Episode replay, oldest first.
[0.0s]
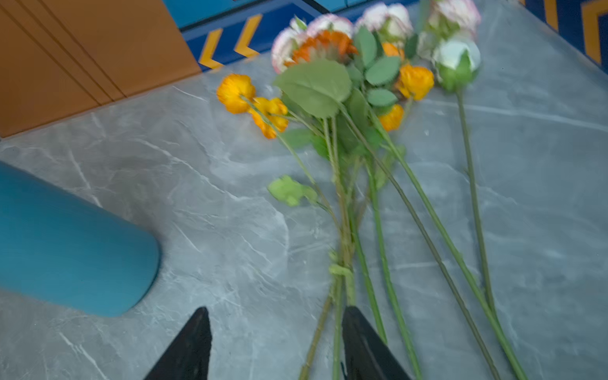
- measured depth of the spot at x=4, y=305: 13.4 in
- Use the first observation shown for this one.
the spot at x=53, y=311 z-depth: 12.7 in
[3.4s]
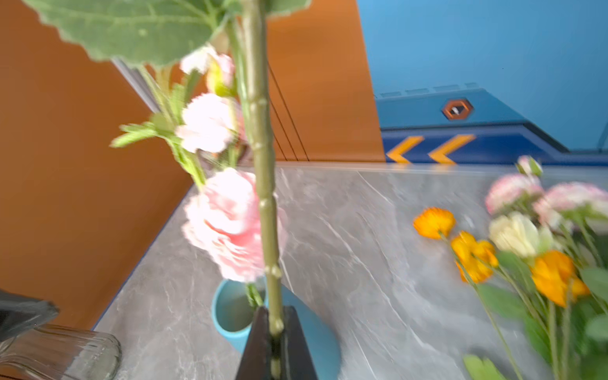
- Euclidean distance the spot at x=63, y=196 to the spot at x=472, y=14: 34.1 in
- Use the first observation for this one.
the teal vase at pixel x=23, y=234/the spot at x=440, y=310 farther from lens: the spot at x=440, y=310
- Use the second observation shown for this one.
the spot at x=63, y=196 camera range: 22.6 in
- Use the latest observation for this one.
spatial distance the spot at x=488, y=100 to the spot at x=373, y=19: 9.0 in
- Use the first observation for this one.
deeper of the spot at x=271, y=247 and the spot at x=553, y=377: the spot at x=271, y=247
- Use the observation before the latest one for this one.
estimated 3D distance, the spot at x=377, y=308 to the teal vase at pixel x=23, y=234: 11.8 in
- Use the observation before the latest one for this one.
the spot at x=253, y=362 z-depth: 10.1 in
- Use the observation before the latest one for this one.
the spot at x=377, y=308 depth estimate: 10.2 in
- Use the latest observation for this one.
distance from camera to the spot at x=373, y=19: 16.4 in
